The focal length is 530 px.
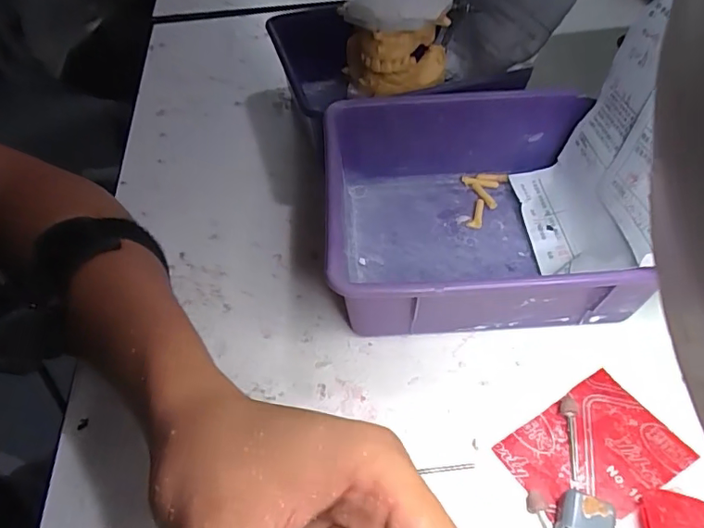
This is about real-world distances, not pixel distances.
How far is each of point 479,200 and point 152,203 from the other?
0.813ft

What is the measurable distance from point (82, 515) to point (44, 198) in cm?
17.4

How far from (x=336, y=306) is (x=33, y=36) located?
1.117 metres

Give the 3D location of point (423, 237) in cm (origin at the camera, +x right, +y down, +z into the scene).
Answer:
(4.9, -1.8, 36.3)

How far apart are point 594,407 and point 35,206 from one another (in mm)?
331

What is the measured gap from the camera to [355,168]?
38.8 cm

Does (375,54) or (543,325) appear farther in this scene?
(375,54)

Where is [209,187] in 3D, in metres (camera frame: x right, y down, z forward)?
(-0.113, -0.061, 0.419)

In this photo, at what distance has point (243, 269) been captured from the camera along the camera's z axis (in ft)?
1.166

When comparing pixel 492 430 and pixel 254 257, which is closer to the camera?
pixel 492 430

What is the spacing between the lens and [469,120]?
369mm

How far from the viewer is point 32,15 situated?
3.453ft

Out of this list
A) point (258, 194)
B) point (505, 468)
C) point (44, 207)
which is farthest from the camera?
point (258, 194)

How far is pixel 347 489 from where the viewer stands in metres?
0.167

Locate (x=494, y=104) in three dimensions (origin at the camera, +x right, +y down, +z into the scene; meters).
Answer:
(0.097, -0.109, 0.362)

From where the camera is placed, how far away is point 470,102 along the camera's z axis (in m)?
0.360

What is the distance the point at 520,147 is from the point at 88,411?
1.075 feet

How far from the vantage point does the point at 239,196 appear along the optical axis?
1.340 ft

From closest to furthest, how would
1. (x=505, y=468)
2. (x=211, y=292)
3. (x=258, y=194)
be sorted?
(x=505, y=468), (x=211, y=292), (x=258, y=194)

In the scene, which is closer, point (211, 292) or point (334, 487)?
point (334, 487)

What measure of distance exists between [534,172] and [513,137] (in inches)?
1.20

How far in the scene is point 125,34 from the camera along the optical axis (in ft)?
3.829

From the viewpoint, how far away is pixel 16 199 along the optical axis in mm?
298
